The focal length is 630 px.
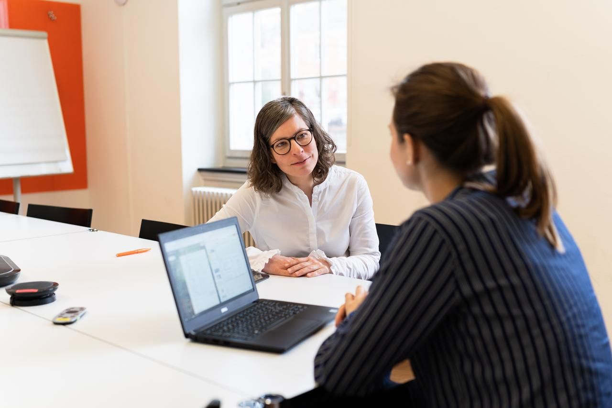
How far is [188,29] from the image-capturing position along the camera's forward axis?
478 centimetres

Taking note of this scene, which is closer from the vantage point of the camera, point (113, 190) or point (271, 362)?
point (271, 362)

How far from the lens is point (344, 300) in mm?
1838

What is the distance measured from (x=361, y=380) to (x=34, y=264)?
66.0 inches

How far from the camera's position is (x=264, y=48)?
473cm

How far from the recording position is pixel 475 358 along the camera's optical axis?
3.46 feet

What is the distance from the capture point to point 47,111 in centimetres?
507

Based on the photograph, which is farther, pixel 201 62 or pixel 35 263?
pixel 201 62

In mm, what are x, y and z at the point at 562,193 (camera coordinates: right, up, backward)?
(1251, 51, -3064)

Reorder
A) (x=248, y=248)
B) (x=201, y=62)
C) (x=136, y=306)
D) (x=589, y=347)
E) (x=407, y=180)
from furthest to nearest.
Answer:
(x=201, y=62) > (x=248, y=248) > (x=136, y=306) > (x=407, y=180) > (x=589, y=347)

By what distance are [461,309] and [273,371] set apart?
45 centimetres

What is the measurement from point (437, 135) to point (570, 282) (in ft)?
1.12

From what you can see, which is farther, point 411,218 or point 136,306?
point 136,306

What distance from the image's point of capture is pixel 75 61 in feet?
18.4

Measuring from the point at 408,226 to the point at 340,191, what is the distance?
140 cm

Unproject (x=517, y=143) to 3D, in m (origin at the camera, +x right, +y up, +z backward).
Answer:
(0.36, 0.10, -1.06)

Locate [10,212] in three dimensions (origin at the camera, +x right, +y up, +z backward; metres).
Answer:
(-1.85, -0.05, -3.93)

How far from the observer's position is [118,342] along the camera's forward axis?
1.52m

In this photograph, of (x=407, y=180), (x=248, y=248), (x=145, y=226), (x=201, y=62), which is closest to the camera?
(x=407, y=180)

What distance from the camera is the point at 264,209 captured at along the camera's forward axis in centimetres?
248

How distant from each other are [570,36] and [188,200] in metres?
3.06

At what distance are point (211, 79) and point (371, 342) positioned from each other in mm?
4176

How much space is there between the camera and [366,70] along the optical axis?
3.71 meters
